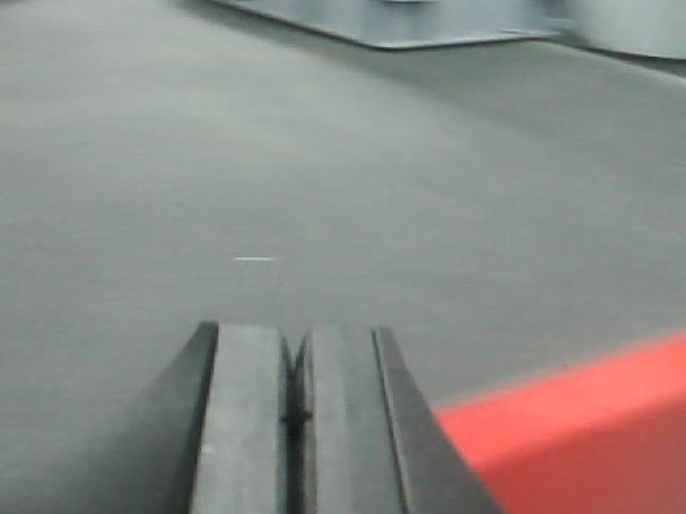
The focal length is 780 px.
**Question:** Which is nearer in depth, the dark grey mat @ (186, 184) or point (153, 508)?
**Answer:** Point (153, 508)

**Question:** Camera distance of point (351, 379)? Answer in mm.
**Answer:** 100 mm

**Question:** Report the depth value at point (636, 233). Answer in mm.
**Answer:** 530 mm

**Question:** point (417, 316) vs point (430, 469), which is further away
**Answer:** Point (417, 316)

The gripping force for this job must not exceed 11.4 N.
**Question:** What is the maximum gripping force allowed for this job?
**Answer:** 11.4 N

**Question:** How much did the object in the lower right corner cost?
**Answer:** I can't tell its price from the photo.

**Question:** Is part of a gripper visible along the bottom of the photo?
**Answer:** Yes, its fingers are visible.

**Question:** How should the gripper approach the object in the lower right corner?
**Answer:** Slowly, centring it between the fingers before closing.

